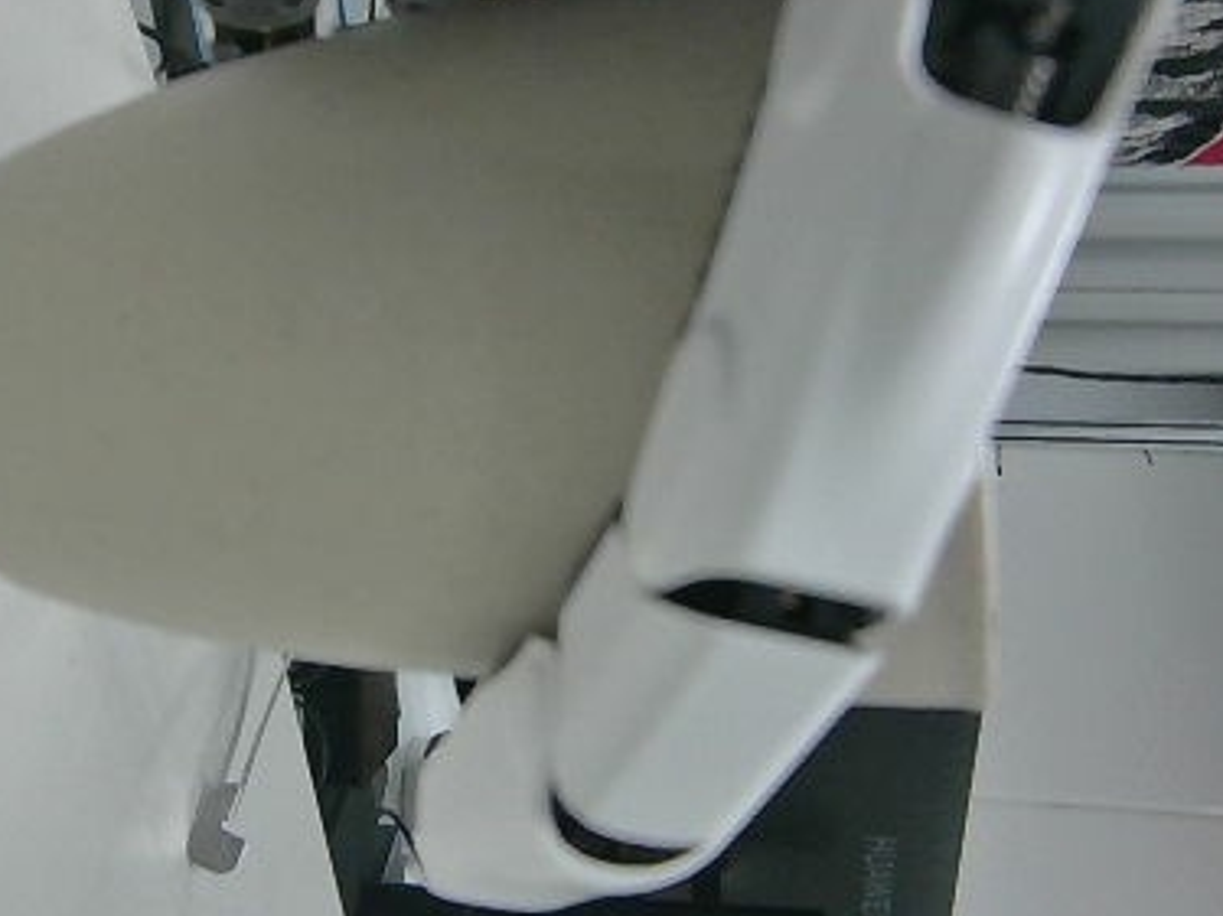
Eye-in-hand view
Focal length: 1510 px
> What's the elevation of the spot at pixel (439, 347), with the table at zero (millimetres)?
197 mm
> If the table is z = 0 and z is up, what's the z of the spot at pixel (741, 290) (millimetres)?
224 mm
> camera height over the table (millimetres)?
227 mm
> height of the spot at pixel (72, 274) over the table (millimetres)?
158 mm
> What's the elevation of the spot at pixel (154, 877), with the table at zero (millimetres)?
0 mm
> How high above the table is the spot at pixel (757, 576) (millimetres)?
225 mm
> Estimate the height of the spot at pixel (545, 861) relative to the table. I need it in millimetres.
207 mm
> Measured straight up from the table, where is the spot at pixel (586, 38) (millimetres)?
209 mm
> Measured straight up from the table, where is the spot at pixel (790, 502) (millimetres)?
227 mm
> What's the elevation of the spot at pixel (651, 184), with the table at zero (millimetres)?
216 mm
